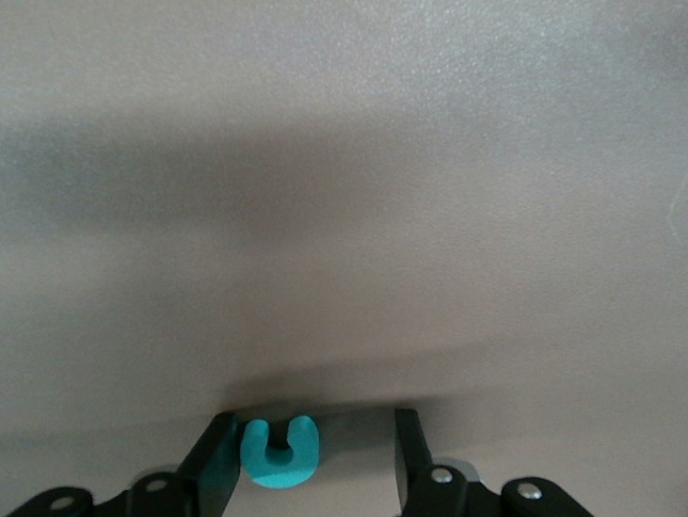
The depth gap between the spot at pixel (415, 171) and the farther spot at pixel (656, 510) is 4.2 centimetres.
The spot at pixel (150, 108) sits 12.5 centimetres from the camera.
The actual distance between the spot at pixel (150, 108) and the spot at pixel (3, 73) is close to 3.7 centimetres.
